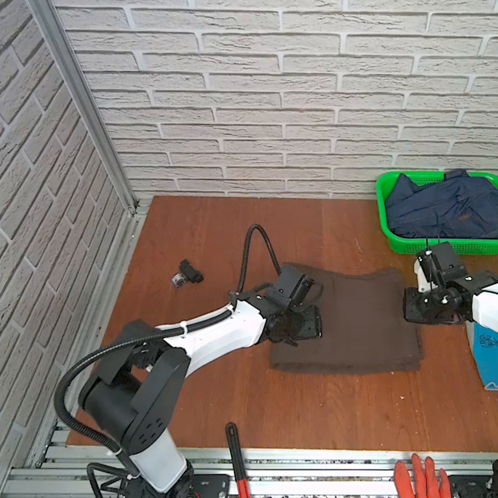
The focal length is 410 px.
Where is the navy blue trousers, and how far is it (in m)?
(461, 207), 1.129 m
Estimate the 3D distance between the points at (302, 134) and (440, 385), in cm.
70.8
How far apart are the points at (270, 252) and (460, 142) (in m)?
0.629
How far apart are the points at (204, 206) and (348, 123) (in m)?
0.490
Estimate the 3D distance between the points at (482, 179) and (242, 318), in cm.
86.3
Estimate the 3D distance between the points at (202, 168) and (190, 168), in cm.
4.2
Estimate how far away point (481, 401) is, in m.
0.877
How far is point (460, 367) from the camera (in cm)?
91.8
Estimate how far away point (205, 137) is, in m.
1.117
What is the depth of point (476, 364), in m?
0.923
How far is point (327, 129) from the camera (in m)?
1.096
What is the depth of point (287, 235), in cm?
117.4
